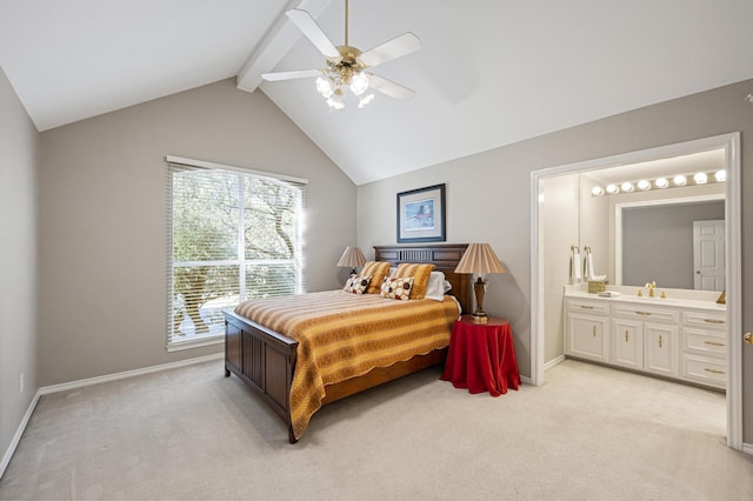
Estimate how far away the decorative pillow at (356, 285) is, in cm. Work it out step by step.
Edge pixels: (345, 284), (370, 284)
Physical span ≈ 32.5 cm
Span in the image = 370 - 345 = 25 px
Focal length ≈ 330 px
Distance from the camera = focal length × physical span / span in the image = 330 × 32.5 / 25 = 429.0 cm
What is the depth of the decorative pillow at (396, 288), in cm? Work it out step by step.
Edge pixels: (380, 288), (412, 288)
Physical span ≈ 36.3 cm
Span in the image = 412 - 380 = 32 px
Distance from the camera = focal length × physical span / span in the image = 330 × 36.3 / 32 = 374.3 cm
